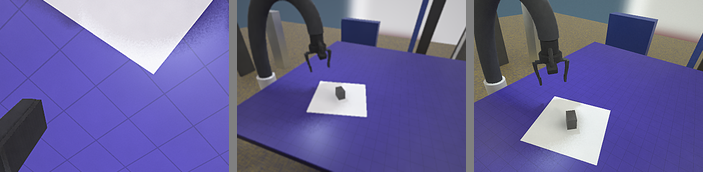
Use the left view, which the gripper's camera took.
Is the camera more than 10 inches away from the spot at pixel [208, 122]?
No
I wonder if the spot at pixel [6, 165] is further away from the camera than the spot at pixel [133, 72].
No
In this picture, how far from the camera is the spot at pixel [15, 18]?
Around 7.8 inches
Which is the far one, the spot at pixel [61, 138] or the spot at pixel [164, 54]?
The spot at pixel [61, 138]
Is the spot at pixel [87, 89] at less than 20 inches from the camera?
Yes
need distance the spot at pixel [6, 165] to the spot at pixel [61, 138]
Around 6.0 inches
